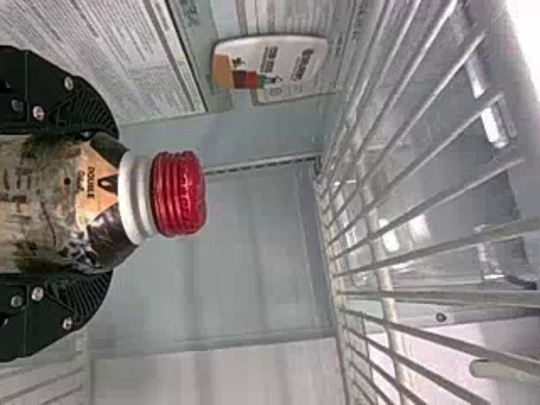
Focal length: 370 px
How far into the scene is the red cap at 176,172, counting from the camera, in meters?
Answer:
0.135
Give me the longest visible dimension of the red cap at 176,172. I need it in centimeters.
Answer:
3.1
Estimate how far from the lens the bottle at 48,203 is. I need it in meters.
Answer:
0.131
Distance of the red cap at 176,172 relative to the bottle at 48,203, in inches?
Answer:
1.9
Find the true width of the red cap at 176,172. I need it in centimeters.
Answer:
2.0
